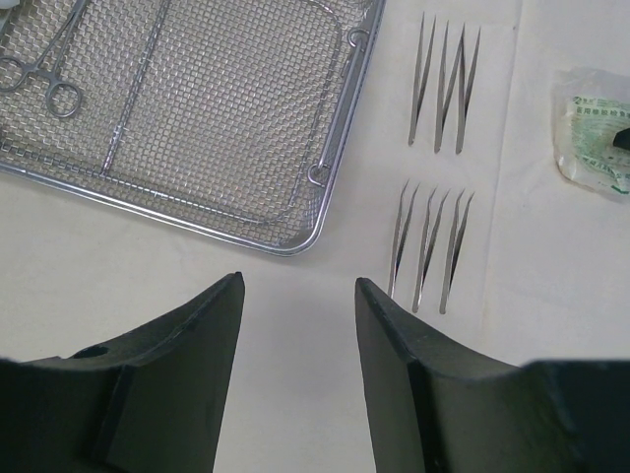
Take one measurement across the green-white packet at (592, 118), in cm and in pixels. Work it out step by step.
Actual size ~ 13.0 cm
Edges: (592, 69), (592, 188)
Size in pixels = 188 - 69 = 119 px
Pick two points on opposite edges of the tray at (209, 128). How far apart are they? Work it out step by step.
Actual size ~ 23.3 cm
Edges: (67, 52), (347, 132)
Size in pixels = sqrt((347 - 67)**2 + (132 - 52)**2) = 291 px
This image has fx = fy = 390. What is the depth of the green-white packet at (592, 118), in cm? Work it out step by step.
Depth = focal length * actual size / size in pixels = 390 * 13.0 / 119 = 42.6 cm
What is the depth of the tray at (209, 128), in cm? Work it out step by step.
Depth = focal length * actual size / size in pixels = 390 * 23.3 / 291 = 31.2 cm
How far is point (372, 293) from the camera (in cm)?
12.4
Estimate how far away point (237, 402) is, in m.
0.323
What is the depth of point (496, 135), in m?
0.383
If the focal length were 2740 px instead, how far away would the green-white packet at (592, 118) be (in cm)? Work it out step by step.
Depth = focal length * actual size / size in pixels = 2740 * 13.0 / 119 = 299.3 cm
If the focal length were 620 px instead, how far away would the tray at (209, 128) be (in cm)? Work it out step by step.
Depth = focal length * actual size / size in pixels = 620 * 23.3 / 291 = 49.6 cm
